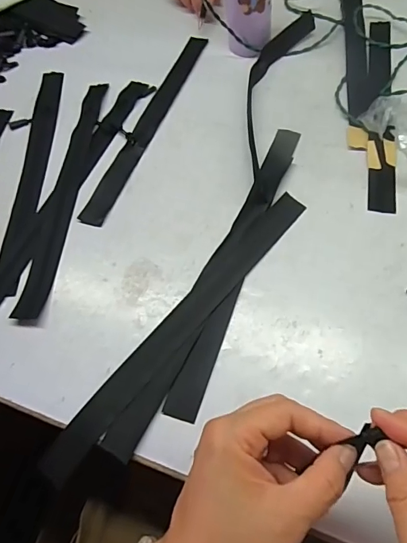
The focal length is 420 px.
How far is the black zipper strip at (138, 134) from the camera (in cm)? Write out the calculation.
Edges: (202, 38), (88, 224)
Physical size ≈ 29.4 cm
Apparent size = √((202 - 88)² + (224 - 38)²) = 218 px
Depth = focal length · physical size / apparent size = 420 · 29.4 / 218 = 56.6 cm
